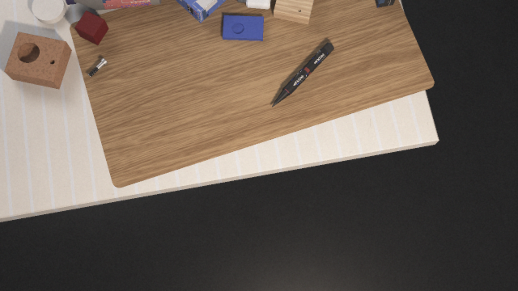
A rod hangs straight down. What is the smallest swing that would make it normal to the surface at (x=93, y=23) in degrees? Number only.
0

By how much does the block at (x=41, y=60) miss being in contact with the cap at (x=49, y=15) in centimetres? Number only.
3.8

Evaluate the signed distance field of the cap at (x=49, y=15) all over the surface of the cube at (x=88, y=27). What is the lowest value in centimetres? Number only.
4.6

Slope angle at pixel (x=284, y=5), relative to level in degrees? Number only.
0

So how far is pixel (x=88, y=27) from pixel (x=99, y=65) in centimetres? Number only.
6.5

